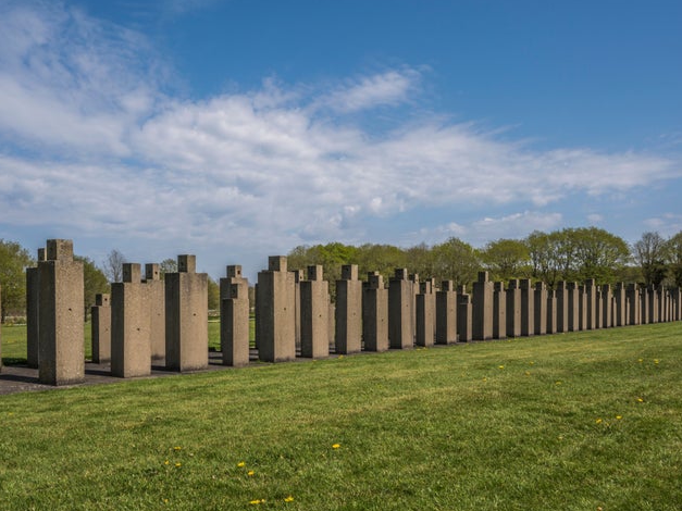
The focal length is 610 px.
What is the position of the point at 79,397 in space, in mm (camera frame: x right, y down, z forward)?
(-4881, 2655, 11487)

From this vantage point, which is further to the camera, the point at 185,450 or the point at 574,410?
the point at 574,410

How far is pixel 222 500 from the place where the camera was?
5.71 metres

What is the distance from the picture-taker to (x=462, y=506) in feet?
18.1

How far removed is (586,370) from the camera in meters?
14.1

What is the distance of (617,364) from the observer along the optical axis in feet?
49.8

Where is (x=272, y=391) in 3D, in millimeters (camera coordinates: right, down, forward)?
(-1271, 2531, 11403)

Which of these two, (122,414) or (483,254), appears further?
(483,254)

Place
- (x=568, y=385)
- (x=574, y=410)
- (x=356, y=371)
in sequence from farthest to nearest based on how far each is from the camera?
(x=356, y=371), (x=568, y=385), (x=574, y=410)

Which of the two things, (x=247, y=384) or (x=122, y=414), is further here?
(x=247, y=384)

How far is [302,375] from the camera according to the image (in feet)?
45.5

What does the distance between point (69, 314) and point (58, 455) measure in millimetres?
6724

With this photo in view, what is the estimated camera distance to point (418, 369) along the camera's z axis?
48.1ft

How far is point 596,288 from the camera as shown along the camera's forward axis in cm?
4052

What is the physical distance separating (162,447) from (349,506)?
9.94 ft

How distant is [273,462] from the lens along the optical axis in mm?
6821

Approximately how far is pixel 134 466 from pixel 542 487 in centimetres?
429

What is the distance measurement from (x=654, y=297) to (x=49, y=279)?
153ft

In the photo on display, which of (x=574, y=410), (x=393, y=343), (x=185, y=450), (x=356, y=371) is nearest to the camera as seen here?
(x=185, y=450)

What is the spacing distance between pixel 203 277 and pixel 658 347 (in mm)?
14878

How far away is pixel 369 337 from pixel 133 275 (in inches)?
357

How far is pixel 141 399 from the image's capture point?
1098 centimetres

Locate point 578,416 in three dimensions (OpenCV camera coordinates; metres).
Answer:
(3.44, 2.35, 8.97)
